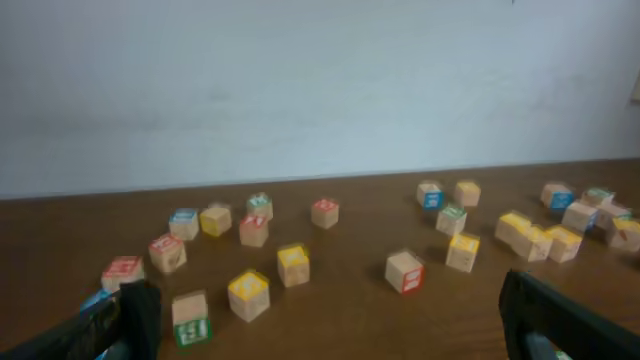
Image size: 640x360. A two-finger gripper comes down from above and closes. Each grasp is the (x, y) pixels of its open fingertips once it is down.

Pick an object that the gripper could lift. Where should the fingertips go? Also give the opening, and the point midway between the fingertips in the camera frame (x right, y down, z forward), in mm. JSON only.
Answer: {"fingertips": [[238, 233], [273, 238]], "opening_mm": 53, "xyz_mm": [-91, 77, 456]}

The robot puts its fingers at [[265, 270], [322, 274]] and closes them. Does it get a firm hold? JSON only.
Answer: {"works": true}

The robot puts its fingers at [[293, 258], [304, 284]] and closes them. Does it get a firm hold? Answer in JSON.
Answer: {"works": true}

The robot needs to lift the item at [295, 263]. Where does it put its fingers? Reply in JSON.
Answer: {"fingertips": [[271, 277], [313, 267]]}

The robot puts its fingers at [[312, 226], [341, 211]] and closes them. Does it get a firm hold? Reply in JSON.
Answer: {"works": true}

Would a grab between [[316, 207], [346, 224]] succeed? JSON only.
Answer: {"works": true}

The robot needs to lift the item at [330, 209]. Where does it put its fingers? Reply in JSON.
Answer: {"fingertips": [[305, 217], [343, 218]]}

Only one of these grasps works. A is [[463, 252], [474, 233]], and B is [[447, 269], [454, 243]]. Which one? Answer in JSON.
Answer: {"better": "B", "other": "finger_hits_object"}

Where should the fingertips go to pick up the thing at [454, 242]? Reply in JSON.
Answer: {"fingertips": [[441, 251], [483, 265]]}

